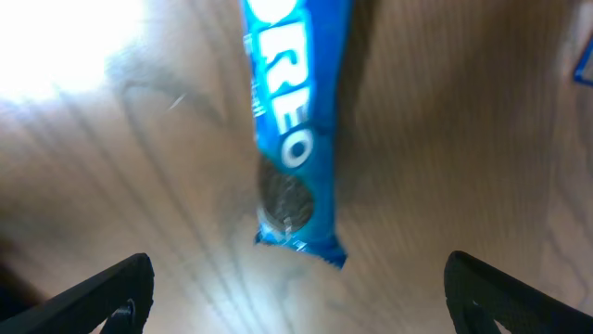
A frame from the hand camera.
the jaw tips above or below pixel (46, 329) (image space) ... above
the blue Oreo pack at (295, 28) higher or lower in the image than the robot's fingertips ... higher
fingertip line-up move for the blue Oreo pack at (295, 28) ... right 0.0 cm, then up 7.1 cm
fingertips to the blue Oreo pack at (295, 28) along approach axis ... 4.1 cm
